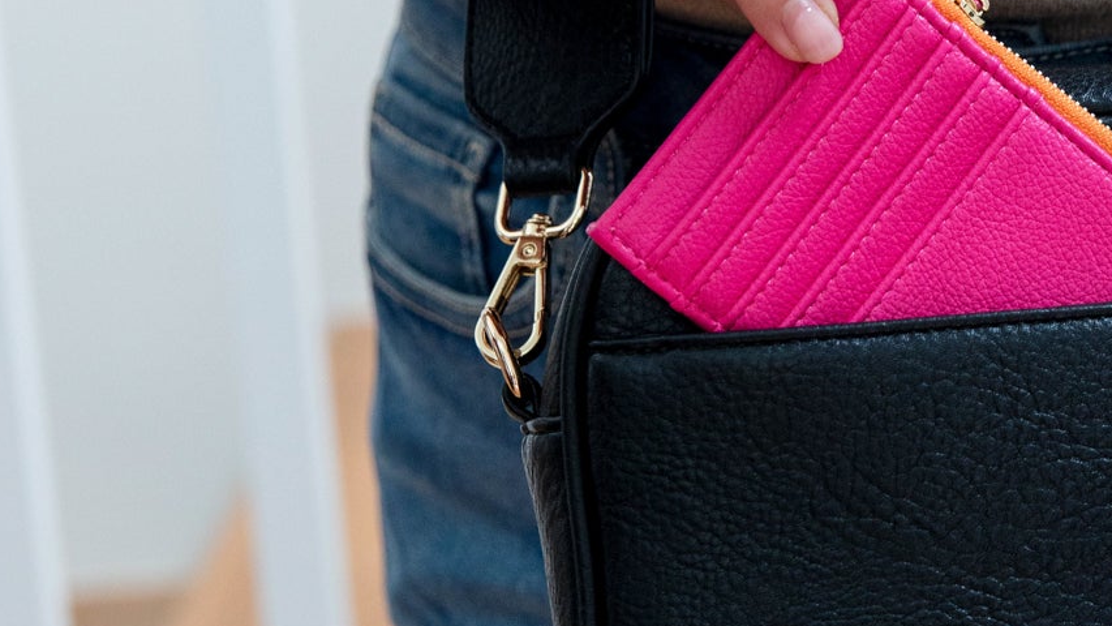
| the gold swivel clip at (523, 277) measured length | 4 cm |
| the hot pink card wallet distance to camera | 68 cm |
